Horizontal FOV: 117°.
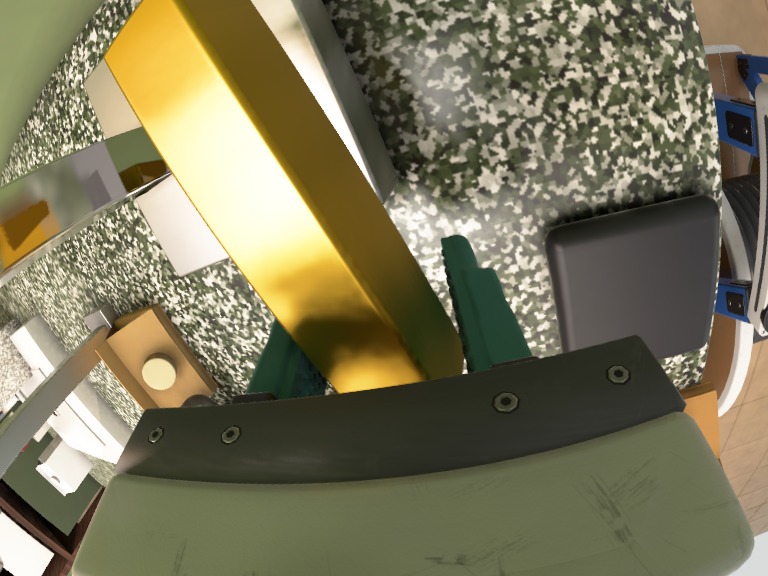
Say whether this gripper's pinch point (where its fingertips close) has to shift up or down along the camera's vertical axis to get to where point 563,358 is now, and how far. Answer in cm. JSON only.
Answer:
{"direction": "down", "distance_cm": 2.0}

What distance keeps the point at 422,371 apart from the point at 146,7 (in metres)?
0.114

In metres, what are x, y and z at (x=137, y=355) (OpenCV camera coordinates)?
(-0.213, 0.058, 0.272)

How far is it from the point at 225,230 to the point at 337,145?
0.122 feet

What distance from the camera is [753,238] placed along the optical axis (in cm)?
39.5

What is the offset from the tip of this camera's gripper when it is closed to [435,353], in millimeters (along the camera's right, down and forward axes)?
(12, 26, -49)

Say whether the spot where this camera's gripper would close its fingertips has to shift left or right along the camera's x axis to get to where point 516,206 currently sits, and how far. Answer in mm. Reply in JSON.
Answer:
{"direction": "right", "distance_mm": 63}

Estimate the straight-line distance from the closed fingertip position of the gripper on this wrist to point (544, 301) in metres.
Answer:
0.100

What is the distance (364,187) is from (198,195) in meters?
0.044

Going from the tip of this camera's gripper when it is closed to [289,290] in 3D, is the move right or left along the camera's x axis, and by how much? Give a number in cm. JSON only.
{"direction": "left", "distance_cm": 2.5}

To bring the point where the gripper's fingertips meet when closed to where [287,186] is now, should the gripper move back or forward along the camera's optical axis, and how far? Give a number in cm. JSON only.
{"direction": "back", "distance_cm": 7.8}

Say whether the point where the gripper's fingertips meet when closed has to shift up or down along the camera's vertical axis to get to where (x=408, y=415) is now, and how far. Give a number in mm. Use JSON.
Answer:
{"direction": "down", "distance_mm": 29}

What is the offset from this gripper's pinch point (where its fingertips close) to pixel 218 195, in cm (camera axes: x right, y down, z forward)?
(-4.0, -1.4, -7.3)

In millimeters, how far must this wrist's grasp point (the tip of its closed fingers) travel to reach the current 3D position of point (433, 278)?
60

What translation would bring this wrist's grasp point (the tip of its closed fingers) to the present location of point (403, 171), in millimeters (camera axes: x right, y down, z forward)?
(8, -50, 25)

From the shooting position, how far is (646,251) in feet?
0.489

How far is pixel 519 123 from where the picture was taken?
15.2 centimetres

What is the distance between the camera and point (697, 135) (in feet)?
0.416

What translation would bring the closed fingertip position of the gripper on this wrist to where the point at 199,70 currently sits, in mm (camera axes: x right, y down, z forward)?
(-41, -39, -89)

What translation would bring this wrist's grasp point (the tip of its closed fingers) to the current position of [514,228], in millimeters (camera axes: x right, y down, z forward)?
(64, -23, 27)
